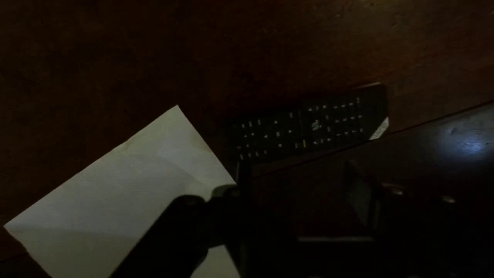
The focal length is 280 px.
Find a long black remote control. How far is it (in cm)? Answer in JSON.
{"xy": [338, 122], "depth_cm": 27.7}
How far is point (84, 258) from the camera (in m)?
0.359
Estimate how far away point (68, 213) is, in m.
0.337
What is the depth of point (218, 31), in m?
0.272
